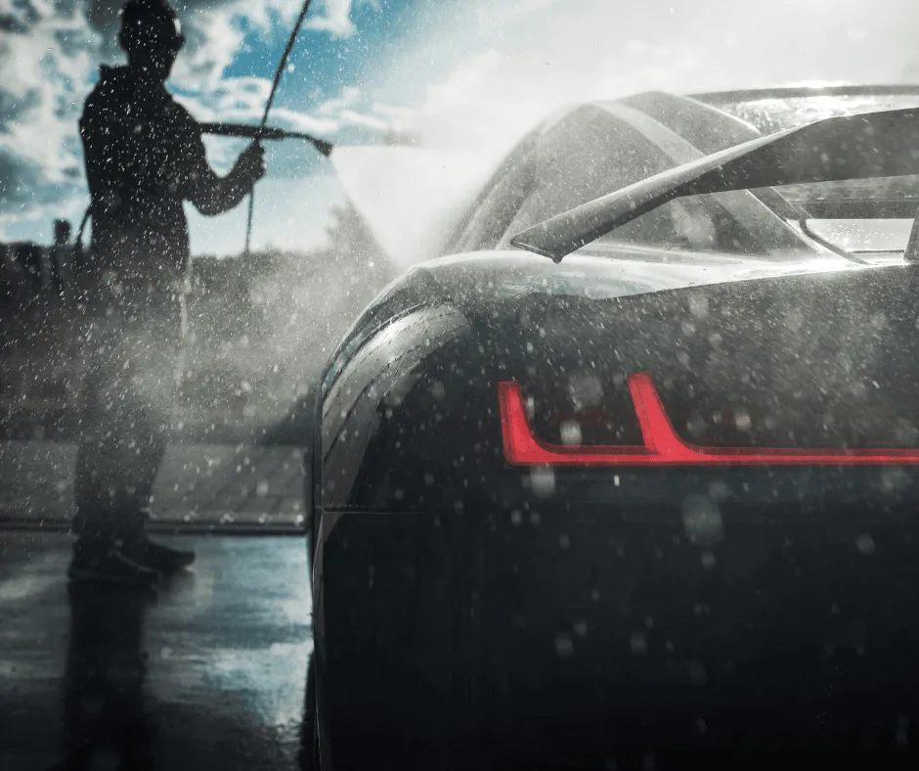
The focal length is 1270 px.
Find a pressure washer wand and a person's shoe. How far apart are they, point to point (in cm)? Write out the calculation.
Pressure washer wand: at (264, 134), depth ≈ 424.4 cm
Person's shoe: at (110, 567), depth ≈ 364.6 cm
Gap in the image plane ≈ 140.8 cm
Depth gap = 424.4 - 364.6 = 59.8 cm
Distance = sqrt(gap in the image plane^2 + depth gap^2) = sqrt(140.8^2 + 59.8^2) = 153.0 cm
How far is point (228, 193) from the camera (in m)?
3.989
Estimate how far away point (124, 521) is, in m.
3.626
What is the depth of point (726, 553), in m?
1.891
